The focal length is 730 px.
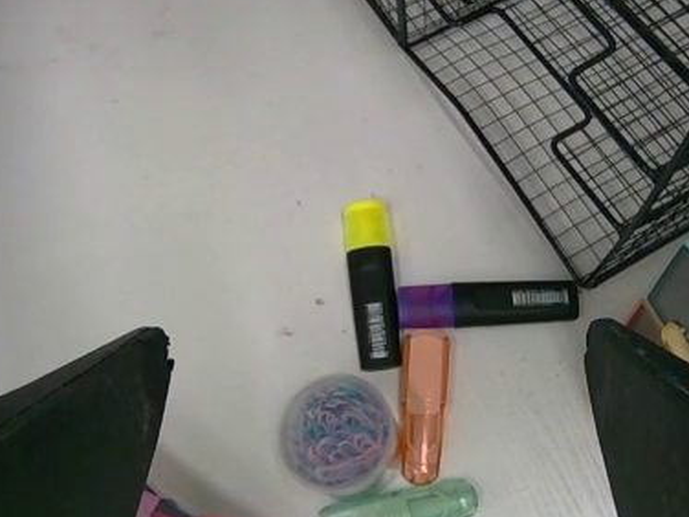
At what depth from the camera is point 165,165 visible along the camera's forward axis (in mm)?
498

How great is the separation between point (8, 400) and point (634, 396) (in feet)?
0.315

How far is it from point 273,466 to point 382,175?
19.2 cm

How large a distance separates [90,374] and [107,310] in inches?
14.24

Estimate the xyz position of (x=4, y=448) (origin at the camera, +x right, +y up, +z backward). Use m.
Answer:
(-0.042, -0.023, -0.092)

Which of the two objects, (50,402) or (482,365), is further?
(482,365)

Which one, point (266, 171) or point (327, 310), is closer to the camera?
point (327, 310)

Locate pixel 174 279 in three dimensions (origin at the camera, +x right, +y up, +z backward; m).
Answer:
(-0.106, -0.013, -0.464)

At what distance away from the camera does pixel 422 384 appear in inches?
15.86

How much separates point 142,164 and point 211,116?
5.7 cm

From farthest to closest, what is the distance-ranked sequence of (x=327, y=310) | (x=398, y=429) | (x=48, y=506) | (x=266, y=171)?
(x=266, y=171)
(x=327, y=310)
(x=398, y=429)
(x=48, y=506)

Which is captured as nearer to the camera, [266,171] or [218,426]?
[218,426]

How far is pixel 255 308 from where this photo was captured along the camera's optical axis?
449mm

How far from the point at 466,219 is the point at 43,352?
274 millimetres

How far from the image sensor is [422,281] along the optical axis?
17.31 inches

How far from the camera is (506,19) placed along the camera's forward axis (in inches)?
19.79

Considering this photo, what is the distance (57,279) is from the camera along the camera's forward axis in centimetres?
47.6

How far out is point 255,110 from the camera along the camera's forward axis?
1.658ft

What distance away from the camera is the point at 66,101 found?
0.531 metres

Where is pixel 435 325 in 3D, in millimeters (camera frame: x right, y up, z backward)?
(53, -39, -417)

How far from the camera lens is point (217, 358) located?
44.0cm

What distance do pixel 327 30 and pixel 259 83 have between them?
0.210ft

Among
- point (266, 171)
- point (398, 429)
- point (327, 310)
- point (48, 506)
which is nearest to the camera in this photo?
point (48, 506)
